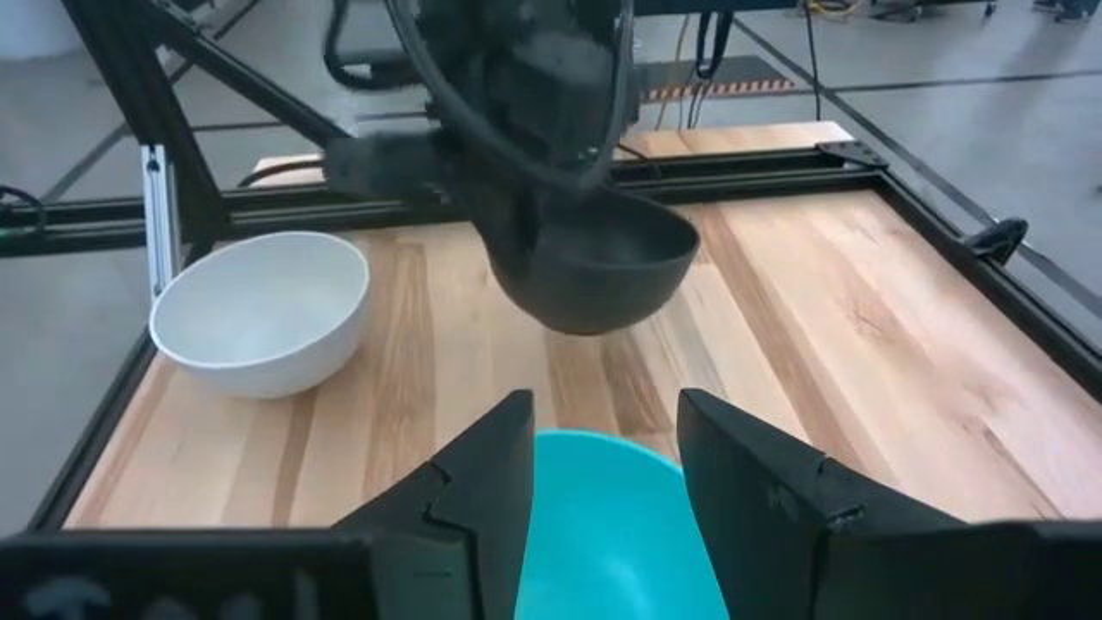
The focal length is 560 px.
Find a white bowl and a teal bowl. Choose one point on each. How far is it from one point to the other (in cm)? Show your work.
White bowl: pixel (259, 312), depth: about 46.3 cm
Teal bowl: pixel (617, 565), depth: about 26.8 cm
Difference across the image: about 30.1 cm
Depth difference = 46.3 - 26.8 = 19.5 cm
Total distance = sqrt(difference across the image^2 + depth difference^2) = sqrt(30.1^2 + 19.5^2) = 35.9 cm
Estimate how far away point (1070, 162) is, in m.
2.446
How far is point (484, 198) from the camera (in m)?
0.297
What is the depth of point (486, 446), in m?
0.079
